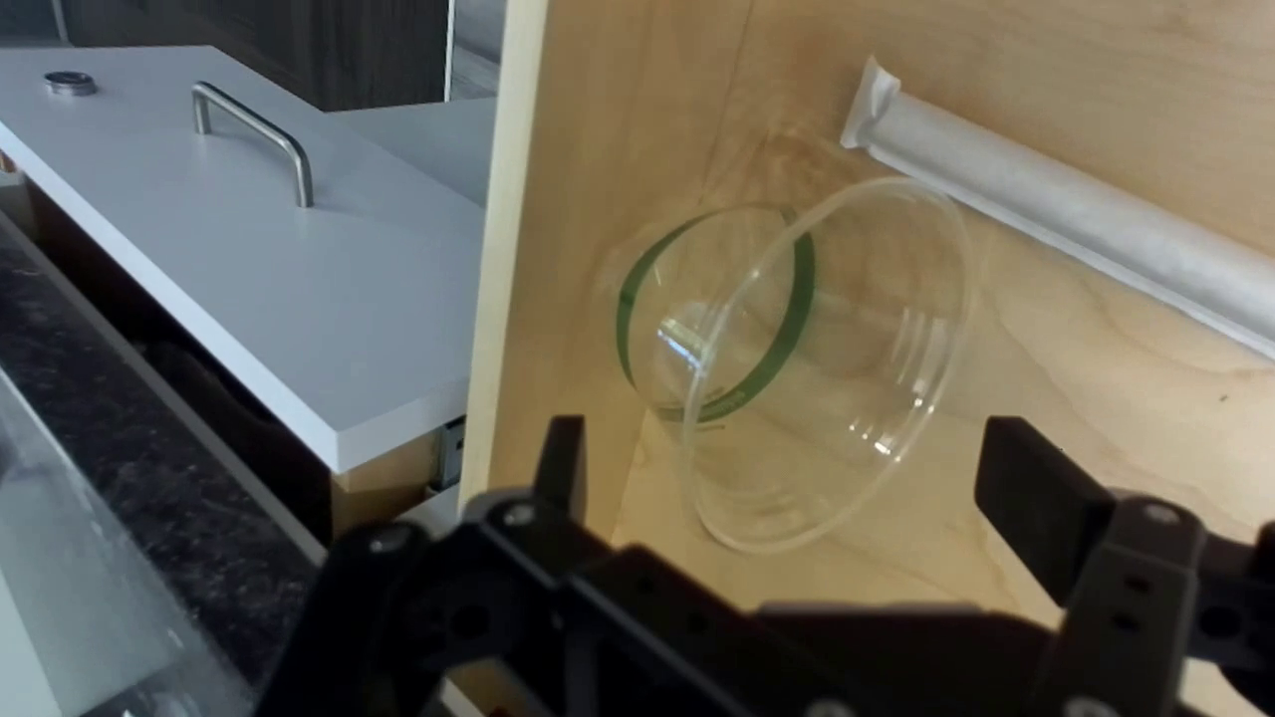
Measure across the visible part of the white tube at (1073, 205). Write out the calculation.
Real span ≈ 1.8 cm
Opposite edges: (1053, 246), (1088, 176)
Apparent span = √((1088 - 1053)² + (246 - 176)²) = 78 px
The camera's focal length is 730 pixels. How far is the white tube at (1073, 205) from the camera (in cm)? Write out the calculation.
Distance = focal length · real span / apparent span = 730 · 1.8 / 78 = 16.8 cm
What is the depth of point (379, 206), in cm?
38.8
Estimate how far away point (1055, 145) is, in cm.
17.8
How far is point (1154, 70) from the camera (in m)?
0.161
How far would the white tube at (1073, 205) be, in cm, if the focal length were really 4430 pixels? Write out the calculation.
Distance = focal length · real span / apparent span = 4430 · 1.8 / 78 = 102.2 cm
